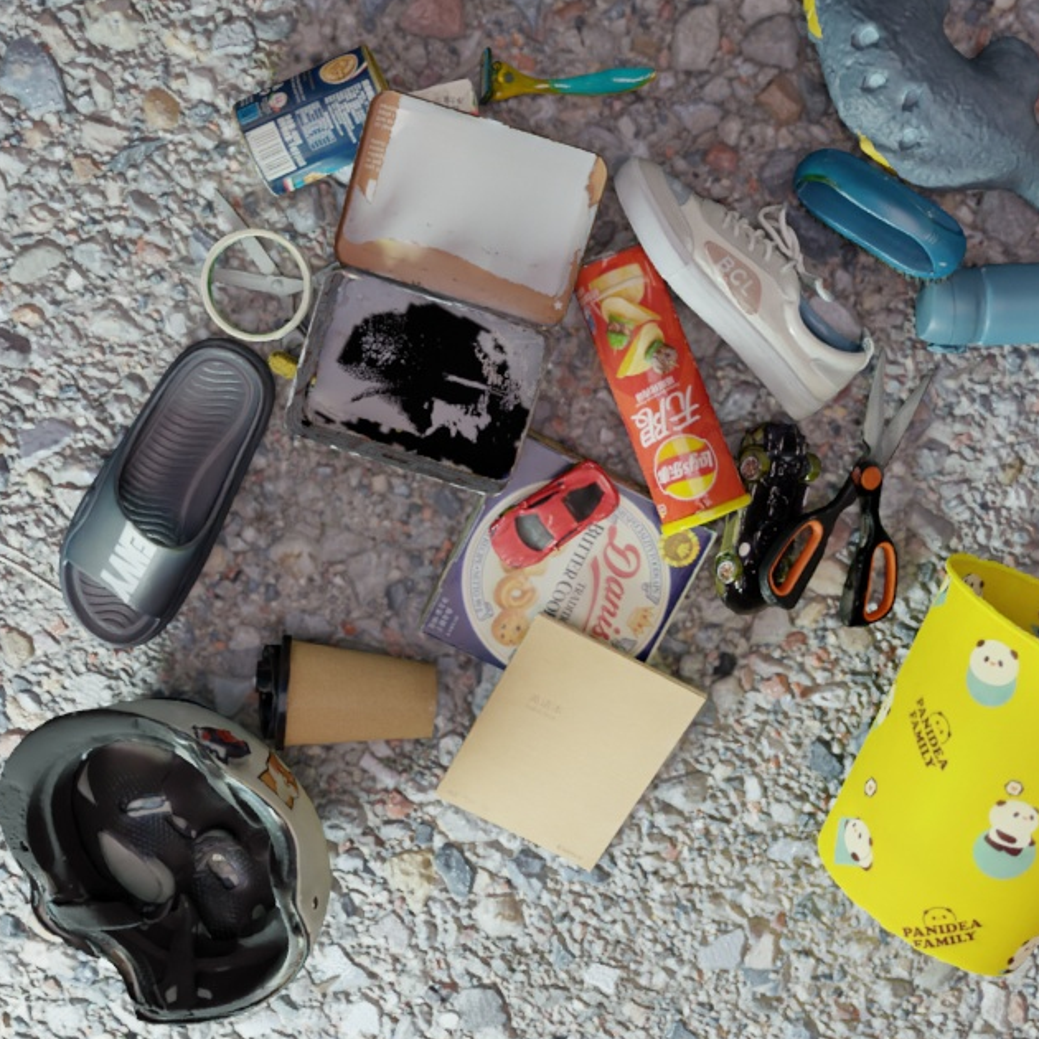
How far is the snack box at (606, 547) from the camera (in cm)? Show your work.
Edges: (599, 466), (490, 665)
Actual size across the line of sight ≈ 18.2 cm
Size in pixels = √((599 - 490)² + (665 - 466)²) = 227 px
Focal length ≈ 1510 px
Distance from the camera = focal length × actual size / size in pixels = 1510 × 18.2 / 227 = 121.1 cm
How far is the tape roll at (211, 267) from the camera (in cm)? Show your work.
Edges: (255, 228), (255, 344)
Actual size across the line of sight ≈ 9.0 cm
Size in pixels = 344 - 228 = 116 px
Distance from the camera = focal length × actual size / size in pixels = 1510 × 9.0 / 116 = 117.2 cm
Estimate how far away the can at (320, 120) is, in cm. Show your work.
Edges: (247, 147), (387, 82)
Actual size across the line of sight ≈ 11.4 cm
Size in pixels = √((387 - 247)² + (147 - 82)²) = 154 px
Distance from the camera = focal length × actual size / size in pixels = 1510 × 11.4 / 154 = 111.8 cm
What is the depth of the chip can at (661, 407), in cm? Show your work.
Edges: (612, 253), (711, 522)
Actual size across the line of sight ≈ 21.8 cm
Size in pixels = √((711 - 612)² + (522 - 253)²) = 287 px
Distance from the camera = focal length × actual size / size in pixels = 1510 × 21.8 / 287 = 114.7 cm
